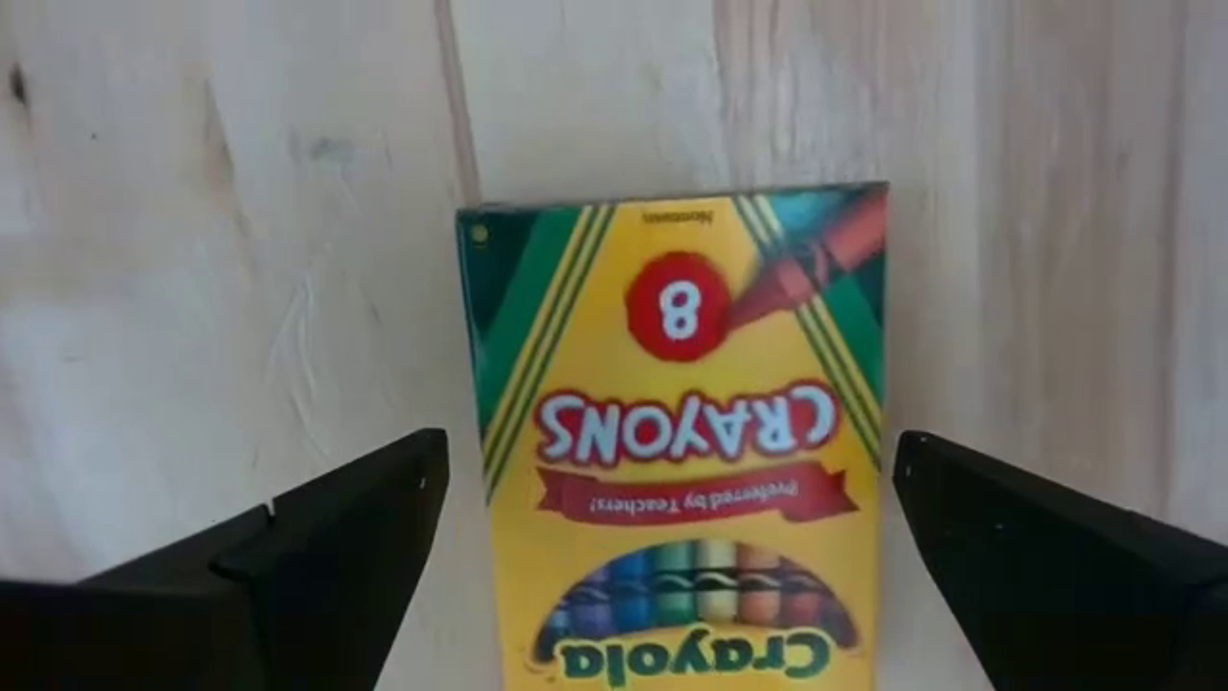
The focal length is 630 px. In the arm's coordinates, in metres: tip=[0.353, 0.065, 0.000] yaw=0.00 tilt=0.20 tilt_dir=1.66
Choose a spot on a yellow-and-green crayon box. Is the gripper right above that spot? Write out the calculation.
Yellow-and-green crayon box: at (670, 402)
Where the gripper would land: (676, 454)
Offset right in the image ≈ -0.002 m
Offset up in the image ≈ 0.010 m
Image right, in the arm's axes = (cos(yaw), sin(yaw)) = (cos(0.00), sin(0.00)) = (1.000, 0.000)
Image up, in the arm's axes = (-sin(yaw), cos(yaw)) = (0.000, 1.000)
Move = offset right * image right + offset up * image up = -0.002 * (1.000, 0.000) + 0.010 * (0.000, 1.000) = (-0.002, 0.010) m
New position = tip + move = (0.353, 0.065) + (-0.002, 0.010) = (0.351, 0.075) m
Distance to move = sqrt((-0.002)^2 + 0.010^2) = 0.010 m
Lined up (within 0.02 m)? 0.010 < 0.02, so yes
